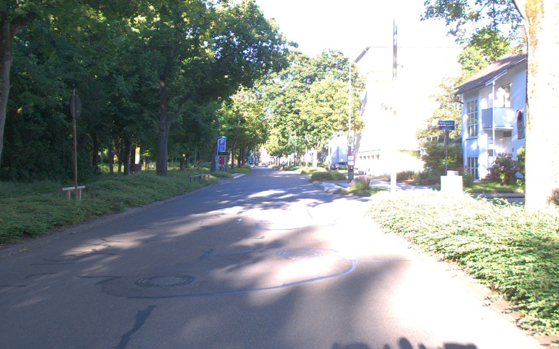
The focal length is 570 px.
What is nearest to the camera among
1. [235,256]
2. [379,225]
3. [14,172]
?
[235,256]

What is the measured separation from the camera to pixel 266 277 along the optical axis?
766 centimetres

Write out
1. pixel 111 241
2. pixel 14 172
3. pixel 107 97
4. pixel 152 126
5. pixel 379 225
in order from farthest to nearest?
pixel 152 126 → pixel 107 97 → pixel 14 172 → pixel 379 225 → pixel 111 241

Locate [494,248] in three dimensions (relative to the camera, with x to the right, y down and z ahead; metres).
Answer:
(2.62, 0.87, 6.89)

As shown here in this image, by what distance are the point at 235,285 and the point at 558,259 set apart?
374cm

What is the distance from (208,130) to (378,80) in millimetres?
40470

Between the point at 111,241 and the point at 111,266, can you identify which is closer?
the point at 111,266

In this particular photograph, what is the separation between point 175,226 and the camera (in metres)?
13.7

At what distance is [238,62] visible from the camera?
27.0 metres

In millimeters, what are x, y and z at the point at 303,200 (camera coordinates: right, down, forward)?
(959, 987, 22359)

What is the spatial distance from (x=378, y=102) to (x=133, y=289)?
67454 mm

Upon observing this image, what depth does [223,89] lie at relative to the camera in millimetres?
30744

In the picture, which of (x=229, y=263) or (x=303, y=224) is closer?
(x=229, y=263)

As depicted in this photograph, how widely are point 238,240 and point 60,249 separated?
129 inches

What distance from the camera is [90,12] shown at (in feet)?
41.4

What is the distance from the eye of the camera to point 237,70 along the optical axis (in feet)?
98.8

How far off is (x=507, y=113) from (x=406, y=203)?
2142 cm

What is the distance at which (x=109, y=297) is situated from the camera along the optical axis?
6.67 metres

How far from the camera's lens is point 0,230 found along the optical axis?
10.0m

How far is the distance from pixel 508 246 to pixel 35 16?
11.9 meters

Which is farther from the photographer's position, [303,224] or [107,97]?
[107,97]

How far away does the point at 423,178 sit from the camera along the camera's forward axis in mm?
34983

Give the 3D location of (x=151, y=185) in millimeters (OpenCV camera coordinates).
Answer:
(-5250, 434, 23481)
